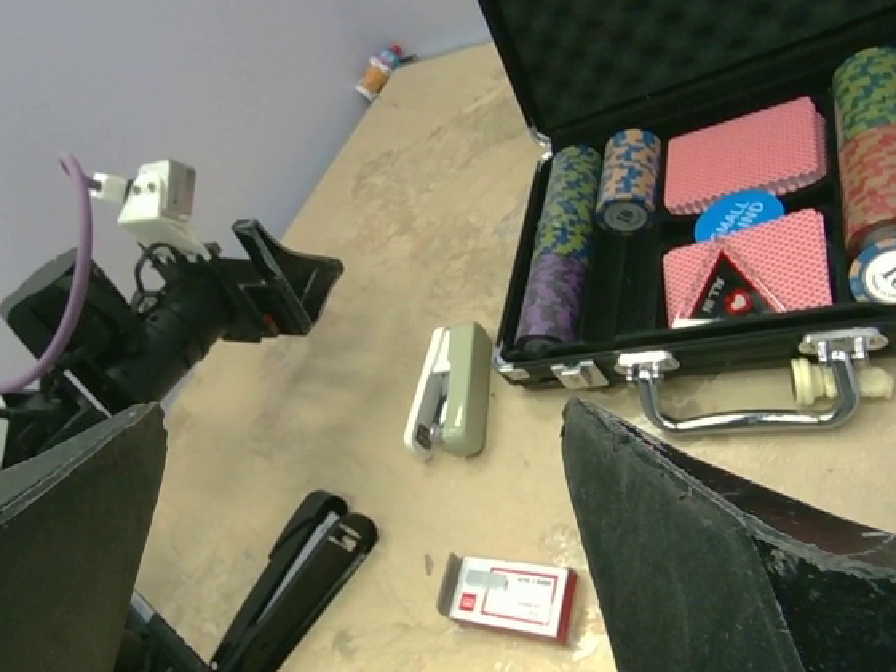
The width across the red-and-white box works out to 3.7 centimeters.
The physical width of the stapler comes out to 5.0 centimeters.
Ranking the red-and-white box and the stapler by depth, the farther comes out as the stapler.
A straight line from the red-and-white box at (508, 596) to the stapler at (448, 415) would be 12.8 centimeters long.
